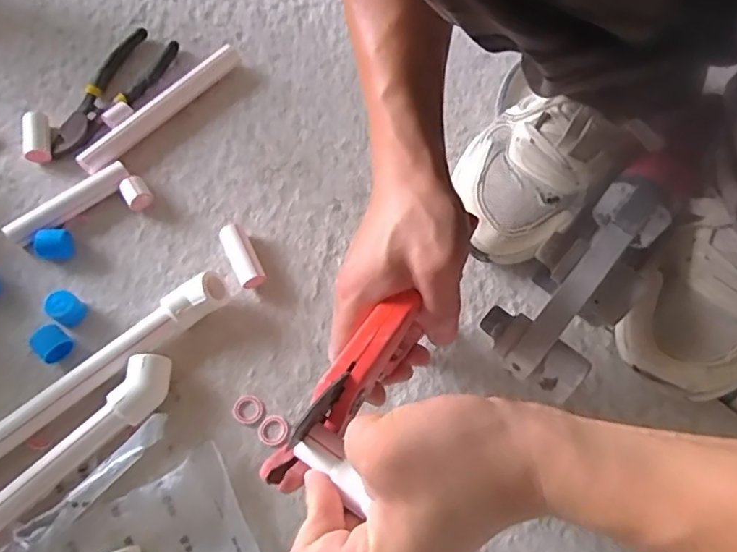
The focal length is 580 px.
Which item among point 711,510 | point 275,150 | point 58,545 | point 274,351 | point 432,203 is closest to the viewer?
point 711,510

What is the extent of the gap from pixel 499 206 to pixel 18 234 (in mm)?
380

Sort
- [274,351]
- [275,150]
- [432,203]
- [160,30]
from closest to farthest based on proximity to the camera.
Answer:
[432,203], [274,351], [275,150], [160,30]

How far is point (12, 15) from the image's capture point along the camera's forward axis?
58.6cm

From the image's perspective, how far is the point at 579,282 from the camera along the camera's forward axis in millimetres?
376

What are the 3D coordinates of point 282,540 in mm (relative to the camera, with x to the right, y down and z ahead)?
(-57, 177, 390)

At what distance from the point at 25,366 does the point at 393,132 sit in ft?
1.063

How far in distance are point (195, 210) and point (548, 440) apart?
1.181 feet

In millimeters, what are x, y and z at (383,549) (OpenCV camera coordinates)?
(6, 112, 238)

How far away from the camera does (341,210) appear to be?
1.650ft

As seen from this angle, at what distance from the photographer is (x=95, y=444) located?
397mm

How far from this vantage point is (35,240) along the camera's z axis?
0.453 metres

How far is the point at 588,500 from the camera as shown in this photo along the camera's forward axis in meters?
0.234

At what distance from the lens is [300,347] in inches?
17.67

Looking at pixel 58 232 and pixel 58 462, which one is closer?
pixel 58 462

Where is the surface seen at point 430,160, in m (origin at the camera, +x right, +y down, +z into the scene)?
(0.038, -0.070, 0.347)

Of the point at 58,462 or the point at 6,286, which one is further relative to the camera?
the point at 6,286

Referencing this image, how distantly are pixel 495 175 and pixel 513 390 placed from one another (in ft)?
0.564

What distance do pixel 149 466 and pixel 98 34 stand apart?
42.8 cm

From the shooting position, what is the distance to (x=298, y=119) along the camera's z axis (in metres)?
0.544

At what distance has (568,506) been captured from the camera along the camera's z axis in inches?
9.43

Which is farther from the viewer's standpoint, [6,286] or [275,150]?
[275,150]

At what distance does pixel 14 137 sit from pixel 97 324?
0.670 feet
